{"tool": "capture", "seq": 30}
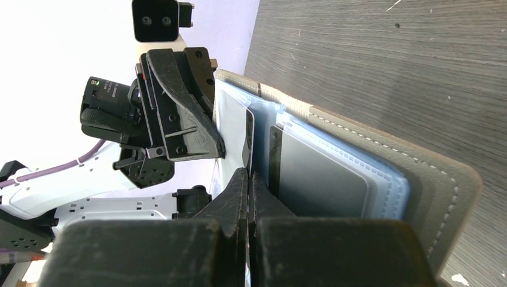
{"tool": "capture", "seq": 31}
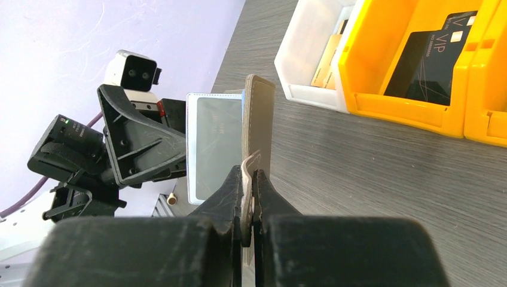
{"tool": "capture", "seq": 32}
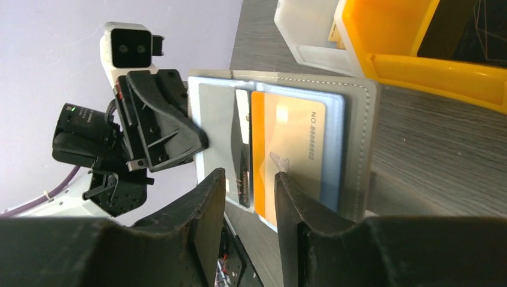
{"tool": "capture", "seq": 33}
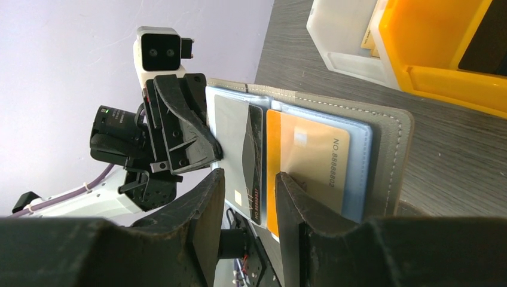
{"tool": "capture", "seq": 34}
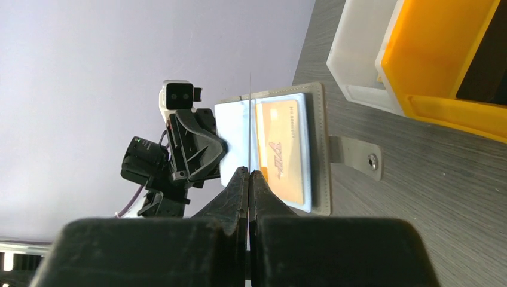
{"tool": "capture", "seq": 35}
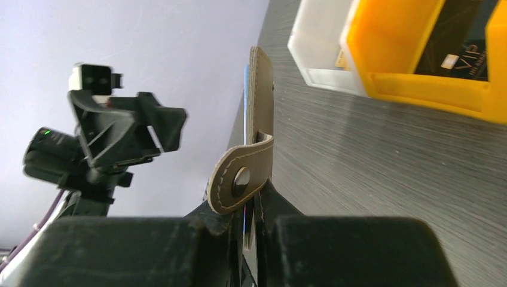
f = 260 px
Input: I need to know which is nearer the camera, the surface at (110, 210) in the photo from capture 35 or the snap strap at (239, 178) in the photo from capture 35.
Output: The snap strap at (239, 178) in the photo from capture 35
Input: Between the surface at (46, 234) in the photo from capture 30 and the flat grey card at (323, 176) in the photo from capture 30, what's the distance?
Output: 49.3 cm
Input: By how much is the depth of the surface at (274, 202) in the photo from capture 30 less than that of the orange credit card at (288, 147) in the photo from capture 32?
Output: 4.9 cm
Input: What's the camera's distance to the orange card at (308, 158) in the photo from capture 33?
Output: 13.0 cm
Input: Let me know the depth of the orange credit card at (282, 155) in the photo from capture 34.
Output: 21.1 cm
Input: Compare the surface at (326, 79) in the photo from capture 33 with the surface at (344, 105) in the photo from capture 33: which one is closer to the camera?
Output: The surface at (344, 105) in the photo from capture 33
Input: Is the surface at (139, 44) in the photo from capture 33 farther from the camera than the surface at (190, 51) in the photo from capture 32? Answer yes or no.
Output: No
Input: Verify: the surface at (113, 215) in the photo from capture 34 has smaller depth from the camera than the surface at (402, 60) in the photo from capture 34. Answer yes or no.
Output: No
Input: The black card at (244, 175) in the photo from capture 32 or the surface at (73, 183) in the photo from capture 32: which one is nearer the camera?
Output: The black card at (244, 175) in the photo from capture 32
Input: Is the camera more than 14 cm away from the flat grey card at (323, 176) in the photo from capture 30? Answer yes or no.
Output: No
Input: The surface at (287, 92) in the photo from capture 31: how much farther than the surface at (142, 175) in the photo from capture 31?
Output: 16.3 cm
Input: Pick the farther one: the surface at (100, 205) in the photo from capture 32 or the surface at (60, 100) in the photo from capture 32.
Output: The surface at (60, 100) in the photo from capture 32
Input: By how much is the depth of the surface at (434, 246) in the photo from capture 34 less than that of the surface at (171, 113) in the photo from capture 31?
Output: 8.1 cm
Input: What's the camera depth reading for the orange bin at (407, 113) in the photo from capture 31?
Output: 25.0 cm
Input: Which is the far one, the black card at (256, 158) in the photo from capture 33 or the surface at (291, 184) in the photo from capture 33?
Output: The black card at (256, 158) in the photo from capture 33
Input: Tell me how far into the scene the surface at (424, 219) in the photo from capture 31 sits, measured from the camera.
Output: 24.7 cm
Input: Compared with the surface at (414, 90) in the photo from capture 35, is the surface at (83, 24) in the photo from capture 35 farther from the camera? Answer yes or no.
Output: Yes
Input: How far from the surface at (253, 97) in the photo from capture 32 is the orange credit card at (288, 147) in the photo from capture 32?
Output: 3.7 cm
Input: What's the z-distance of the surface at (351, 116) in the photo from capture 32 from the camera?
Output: 11.6 cm
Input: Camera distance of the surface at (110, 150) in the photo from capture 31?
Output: 24.2 cm
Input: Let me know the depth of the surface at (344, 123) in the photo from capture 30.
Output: 8.6 cm
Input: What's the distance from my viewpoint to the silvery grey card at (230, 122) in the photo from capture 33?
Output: 18.1 cm
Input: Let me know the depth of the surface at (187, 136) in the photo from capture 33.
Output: 24.4 cm
